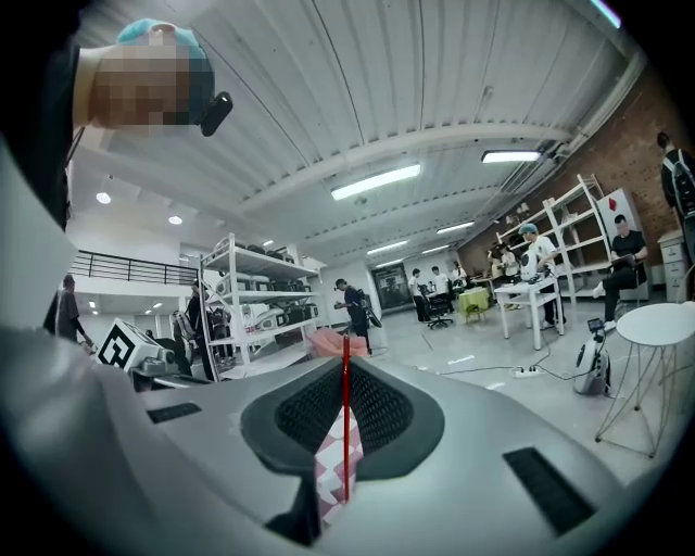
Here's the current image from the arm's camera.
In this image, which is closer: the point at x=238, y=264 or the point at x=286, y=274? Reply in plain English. The nearer one is the point at x=238, y=264.
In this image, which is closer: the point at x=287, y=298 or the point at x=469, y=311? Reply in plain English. The nearer one is the point at x=287, y=298.
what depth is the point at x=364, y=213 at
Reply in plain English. I'd estimate 3.26 meters.
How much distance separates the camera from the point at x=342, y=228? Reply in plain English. Roughly 3.63 meters from the viewpoint.
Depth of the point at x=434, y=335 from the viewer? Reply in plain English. That's 3.10 meters.
